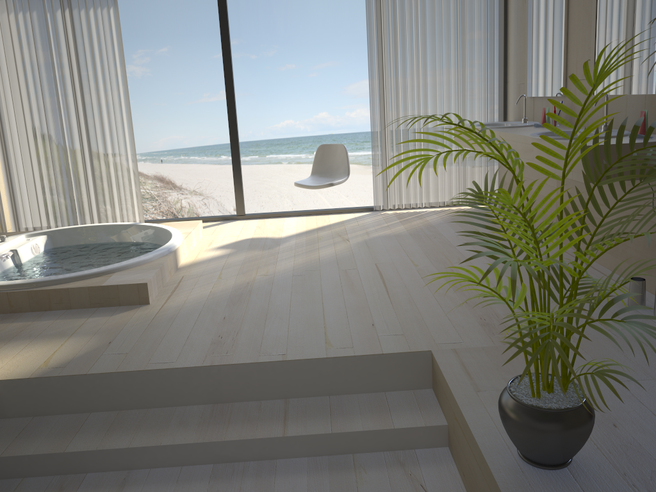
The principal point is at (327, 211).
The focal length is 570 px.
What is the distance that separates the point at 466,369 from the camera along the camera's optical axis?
219 centimetres

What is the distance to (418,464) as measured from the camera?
2056mm

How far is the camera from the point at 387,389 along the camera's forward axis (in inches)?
94.1

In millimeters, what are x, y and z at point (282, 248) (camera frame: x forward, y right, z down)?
(4158, -331, 266)

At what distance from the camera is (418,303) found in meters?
2.90

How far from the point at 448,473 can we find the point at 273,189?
543 inches

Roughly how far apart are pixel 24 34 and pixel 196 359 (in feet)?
12.4

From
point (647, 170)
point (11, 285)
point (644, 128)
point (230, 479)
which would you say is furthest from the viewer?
point (11, 285)

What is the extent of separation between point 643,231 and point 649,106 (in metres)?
0.67

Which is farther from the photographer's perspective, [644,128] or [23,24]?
[23,24]

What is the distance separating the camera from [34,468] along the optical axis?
6.90ft

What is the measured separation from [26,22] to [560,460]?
199 inches

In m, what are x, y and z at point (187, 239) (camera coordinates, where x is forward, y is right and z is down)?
(4.14, -1.03, 0.20)

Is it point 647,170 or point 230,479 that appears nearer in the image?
point 230,479

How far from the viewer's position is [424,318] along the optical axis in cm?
272

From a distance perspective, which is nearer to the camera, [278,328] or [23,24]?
[278,328]

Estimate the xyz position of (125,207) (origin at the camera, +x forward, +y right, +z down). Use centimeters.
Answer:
(513, -183, -4)

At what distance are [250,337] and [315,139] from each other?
42.7ft

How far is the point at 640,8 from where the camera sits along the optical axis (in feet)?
9.97

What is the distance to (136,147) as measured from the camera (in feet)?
47.2

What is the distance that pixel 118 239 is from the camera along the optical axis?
15.0ft

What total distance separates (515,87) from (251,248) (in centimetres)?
267

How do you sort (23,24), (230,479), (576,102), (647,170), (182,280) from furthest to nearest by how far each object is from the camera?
(23,24) > (182,280) > (647,170) > (230,479) > (576,102)
